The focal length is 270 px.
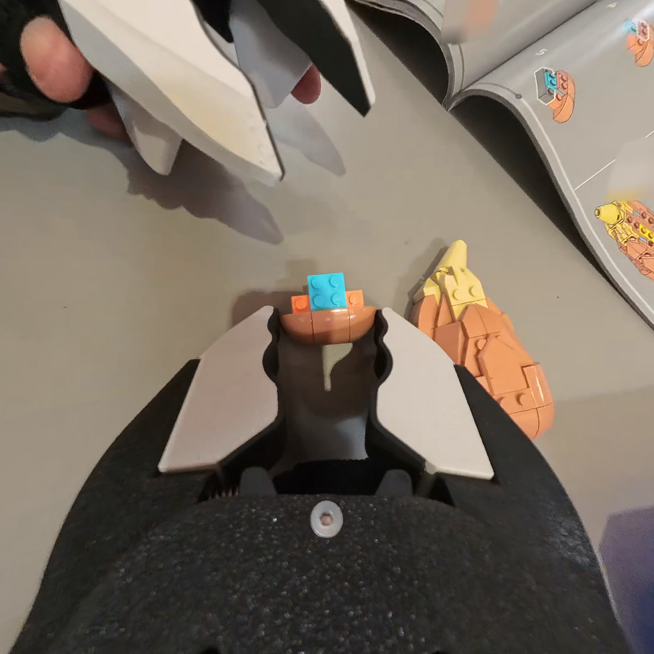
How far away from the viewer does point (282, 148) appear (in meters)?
0.165

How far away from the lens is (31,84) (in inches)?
3.51

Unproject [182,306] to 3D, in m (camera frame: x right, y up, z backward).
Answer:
(-0.078, 0.011, -0.148)

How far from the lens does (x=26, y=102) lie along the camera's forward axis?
0.498ft

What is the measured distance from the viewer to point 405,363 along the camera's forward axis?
0.093 metres

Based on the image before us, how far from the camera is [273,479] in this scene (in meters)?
0.134

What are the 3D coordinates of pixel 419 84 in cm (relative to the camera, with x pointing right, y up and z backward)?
(5.9, 15.3, -17.3)

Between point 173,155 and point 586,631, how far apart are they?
0.155 metres

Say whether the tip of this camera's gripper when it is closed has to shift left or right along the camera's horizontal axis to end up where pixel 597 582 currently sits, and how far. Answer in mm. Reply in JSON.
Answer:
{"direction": "right", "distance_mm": 46}

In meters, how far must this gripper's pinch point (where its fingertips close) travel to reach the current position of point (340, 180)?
0.081

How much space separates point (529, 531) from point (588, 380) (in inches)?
5.31

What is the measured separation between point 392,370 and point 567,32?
222 mm

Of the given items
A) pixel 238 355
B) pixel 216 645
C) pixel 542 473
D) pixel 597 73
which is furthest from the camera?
pixel 597 73

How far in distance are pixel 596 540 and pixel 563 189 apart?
0.574ft

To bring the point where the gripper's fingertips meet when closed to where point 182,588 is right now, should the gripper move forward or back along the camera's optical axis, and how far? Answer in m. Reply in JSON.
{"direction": "back", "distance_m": 0.103}

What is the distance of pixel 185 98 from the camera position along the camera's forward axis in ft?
0.231

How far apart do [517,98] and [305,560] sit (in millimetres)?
208

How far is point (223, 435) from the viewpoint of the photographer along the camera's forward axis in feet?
0.224

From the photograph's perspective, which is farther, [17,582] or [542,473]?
[17,582]

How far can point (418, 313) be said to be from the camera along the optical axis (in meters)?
0.133

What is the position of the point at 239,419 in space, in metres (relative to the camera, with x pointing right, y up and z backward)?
(-0.023, -0.024, -0.072)

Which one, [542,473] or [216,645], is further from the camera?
[542,473]

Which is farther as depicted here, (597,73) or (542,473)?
(597,73)

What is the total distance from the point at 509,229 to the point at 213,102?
0.525 feet

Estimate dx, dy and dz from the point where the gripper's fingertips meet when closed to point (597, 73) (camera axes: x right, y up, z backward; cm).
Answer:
(14.4, 12.6, -0.1)

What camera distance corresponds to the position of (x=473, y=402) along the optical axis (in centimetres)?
7.9

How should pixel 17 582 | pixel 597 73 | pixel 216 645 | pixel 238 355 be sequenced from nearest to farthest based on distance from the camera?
pixel 216 645 → pixel 238 355 → pixel 17 582 → pixel 597 73
